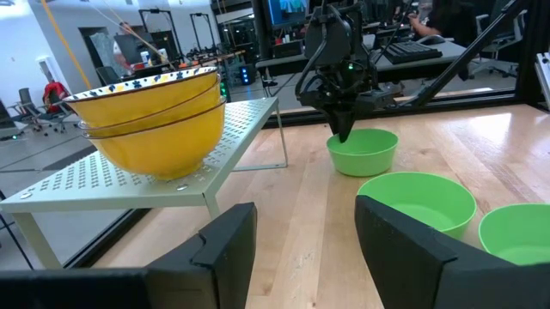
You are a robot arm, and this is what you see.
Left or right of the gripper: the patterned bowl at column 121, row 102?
left
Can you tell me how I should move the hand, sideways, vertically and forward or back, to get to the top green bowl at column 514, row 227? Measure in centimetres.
22 right; 10 down; 13 forward
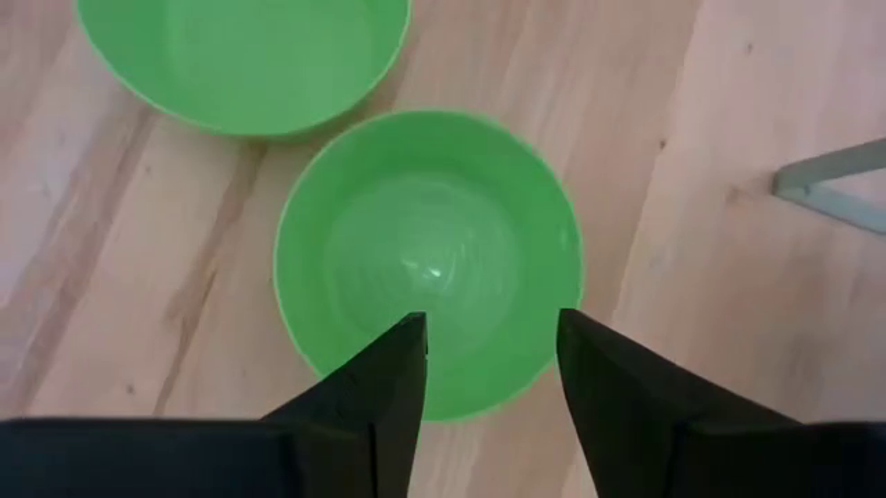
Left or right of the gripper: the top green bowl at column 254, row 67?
left
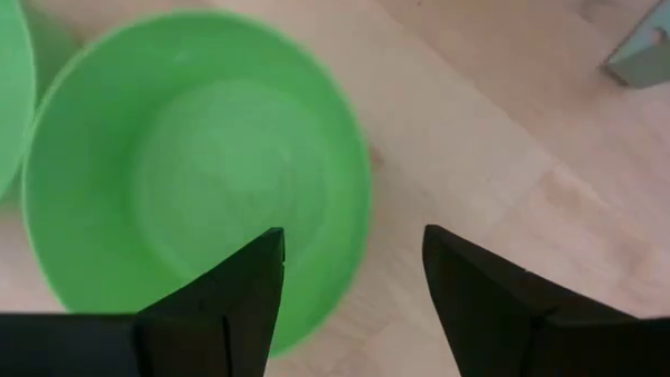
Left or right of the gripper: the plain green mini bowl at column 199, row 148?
left
